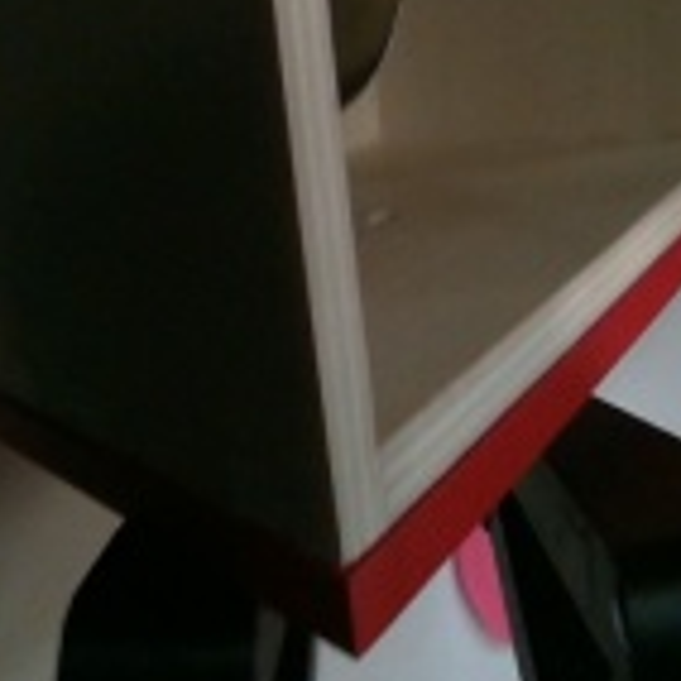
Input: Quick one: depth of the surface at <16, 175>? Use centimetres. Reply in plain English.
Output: The distance from the camera to the surface at <16, 175> is 8.3 cm.
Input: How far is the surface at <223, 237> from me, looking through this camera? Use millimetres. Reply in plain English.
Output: Measured from the camera, the surface at <223, 237> is 63 mm away.
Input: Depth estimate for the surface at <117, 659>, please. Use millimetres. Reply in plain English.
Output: From the lens, the surface at <117, 659> is about 74 mm away.
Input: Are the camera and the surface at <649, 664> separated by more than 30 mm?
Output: yes
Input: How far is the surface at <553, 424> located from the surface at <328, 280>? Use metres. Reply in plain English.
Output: The distance separating the surface at <553, 424> and the surface at <328, 280> is roughly 0.040 m.
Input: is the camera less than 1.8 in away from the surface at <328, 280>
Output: no
